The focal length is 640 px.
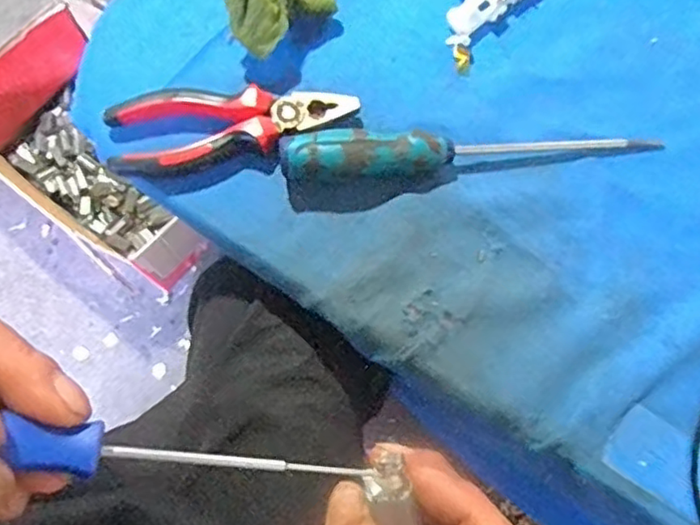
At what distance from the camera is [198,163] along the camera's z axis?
1.331 feet

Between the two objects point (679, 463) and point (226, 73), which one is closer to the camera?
point (679, 463)

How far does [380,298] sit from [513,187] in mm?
114

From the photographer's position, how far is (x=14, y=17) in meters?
1.281

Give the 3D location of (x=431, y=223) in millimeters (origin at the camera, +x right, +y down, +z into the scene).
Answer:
(52, -24, 401)

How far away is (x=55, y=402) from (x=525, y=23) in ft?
1.294

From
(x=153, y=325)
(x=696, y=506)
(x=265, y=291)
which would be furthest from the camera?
(x=153, y=325)

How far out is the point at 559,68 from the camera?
1.458 ft

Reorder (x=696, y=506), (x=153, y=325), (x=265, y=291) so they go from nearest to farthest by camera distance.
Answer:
(x=696, y=506), (x=265, y=291), (x=153, y=325)

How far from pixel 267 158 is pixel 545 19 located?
8.82 inches

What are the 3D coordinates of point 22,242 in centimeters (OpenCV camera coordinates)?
(-55.1, -3.4, 108.7)

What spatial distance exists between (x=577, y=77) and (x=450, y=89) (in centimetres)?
9.1

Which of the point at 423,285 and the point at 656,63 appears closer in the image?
the point at 423,285

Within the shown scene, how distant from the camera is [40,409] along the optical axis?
0.194 meters

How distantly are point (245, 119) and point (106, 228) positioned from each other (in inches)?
28.91

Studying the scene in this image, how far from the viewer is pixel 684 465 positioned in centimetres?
36.2

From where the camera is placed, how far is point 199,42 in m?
0.445

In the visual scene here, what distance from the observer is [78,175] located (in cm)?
105.6

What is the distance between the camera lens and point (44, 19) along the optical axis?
38.82 inches

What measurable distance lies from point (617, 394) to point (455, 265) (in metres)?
0.121

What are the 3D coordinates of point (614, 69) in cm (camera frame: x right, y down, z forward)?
(18.6, -13.6, 44.4)

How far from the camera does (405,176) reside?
399 mm

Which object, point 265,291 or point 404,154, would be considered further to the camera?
point 265,291
